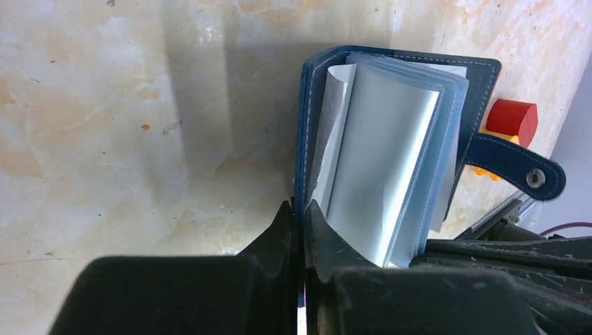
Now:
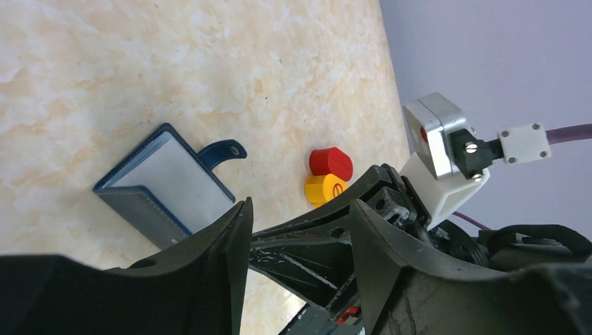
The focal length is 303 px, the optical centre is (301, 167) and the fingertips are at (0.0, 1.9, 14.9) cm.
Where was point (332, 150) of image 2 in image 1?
[532, 106]
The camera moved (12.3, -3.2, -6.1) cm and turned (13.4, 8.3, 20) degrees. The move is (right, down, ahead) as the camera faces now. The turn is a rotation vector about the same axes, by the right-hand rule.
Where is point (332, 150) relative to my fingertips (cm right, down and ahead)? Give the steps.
Same point in image 1: (532, 106)
Lens distortion: small
Corrected for the turn = (532, 106) rotated by (-13.4, -8.3, -20) degrees = (444, 120)
Parallax in x = 444 − 332 = 112 px
Pixels from centre = 444 − 301 = 143 px
Depth = (focal length × move right − pixels from centre × move ahead) / parallax = (303 × 12.3 − 143 × (-6.1)) / 112 = (3726.9 − (-872.3)) / 112 = 4599.2 / 112 = 41.1 cm
Right of the camera = (x − centre x) × depth / focal length = (332 − 301) × 41.1 / 303 = 4.2 cm
Down from the camera = (y − centre y) × depth / focal length = (150 − 167) × 41.1 / 303 = -2.3 cm
From the fingertips = (right, down, depth) − fingertips = (4.2, -2.3, 41.1) − (0.0, 1.9, 14.9) = (4.2, -4.2, 26.2) cm
Is that point where the fingertips would close? no
